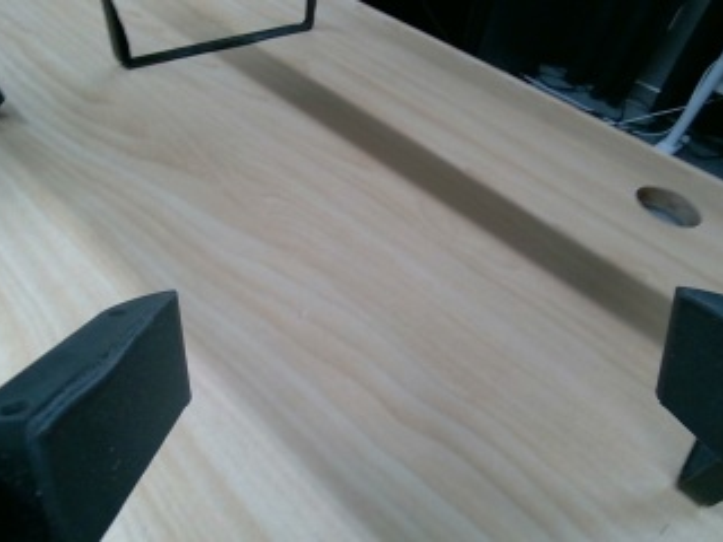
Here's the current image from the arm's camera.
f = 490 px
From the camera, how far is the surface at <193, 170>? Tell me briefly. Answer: Looks like 0.250 meters.
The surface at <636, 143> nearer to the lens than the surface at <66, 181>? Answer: no
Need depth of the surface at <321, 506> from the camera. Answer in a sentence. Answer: It's about 0.146 meters away.
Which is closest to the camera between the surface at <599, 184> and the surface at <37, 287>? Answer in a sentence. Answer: I'd say the surface at <37, 287>.
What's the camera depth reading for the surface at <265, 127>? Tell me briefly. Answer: 0.288 meters, roughly.
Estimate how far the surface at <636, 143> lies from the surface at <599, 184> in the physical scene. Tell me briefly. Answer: roughly 0.085 meters
